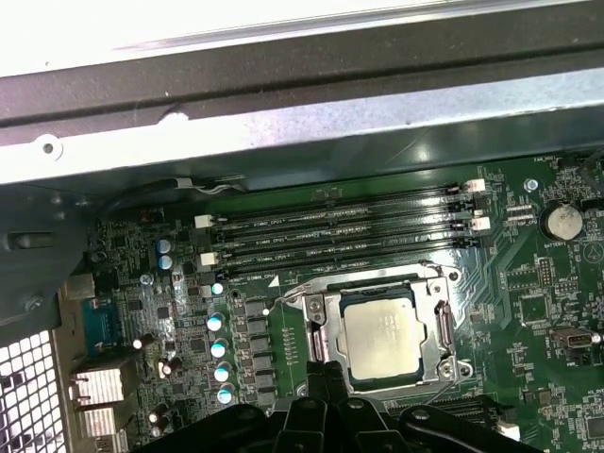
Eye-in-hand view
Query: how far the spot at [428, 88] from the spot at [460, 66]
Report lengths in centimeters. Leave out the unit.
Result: 0.7
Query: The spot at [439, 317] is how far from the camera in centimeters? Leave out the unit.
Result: 21.0
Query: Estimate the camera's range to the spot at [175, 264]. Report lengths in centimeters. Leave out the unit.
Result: 21.4
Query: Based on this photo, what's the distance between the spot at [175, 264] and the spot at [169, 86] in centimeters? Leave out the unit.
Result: 16.4
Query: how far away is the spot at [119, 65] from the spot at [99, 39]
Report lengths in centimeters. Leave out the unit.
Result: 21.6
